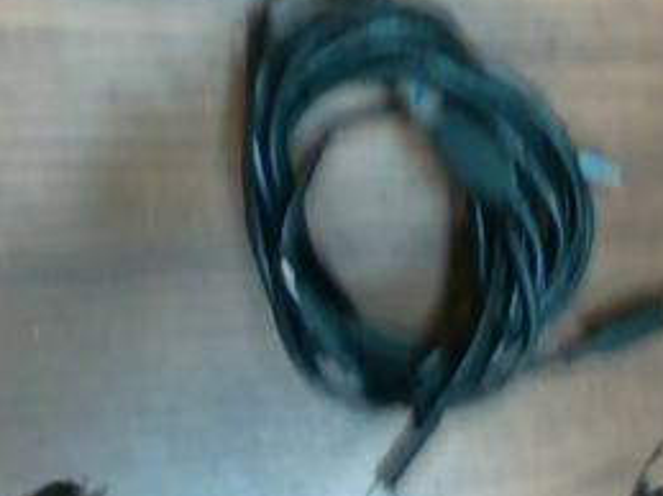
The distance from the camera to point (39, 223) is 9.3in.
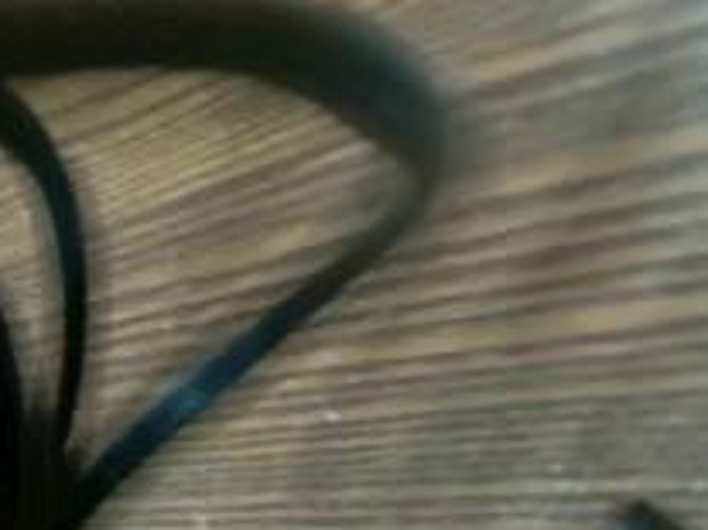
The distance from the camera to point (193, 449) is 8.5in.
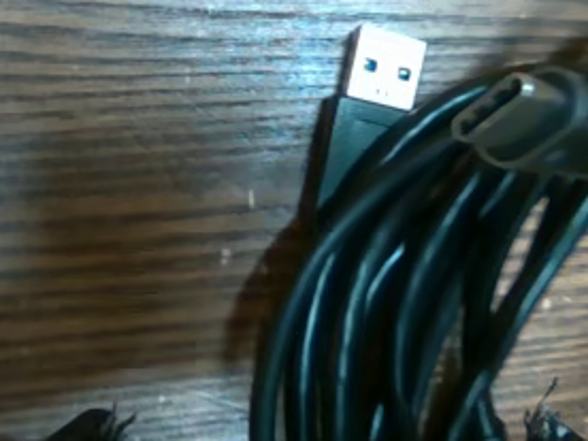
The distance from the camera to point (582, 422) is 5.3in.
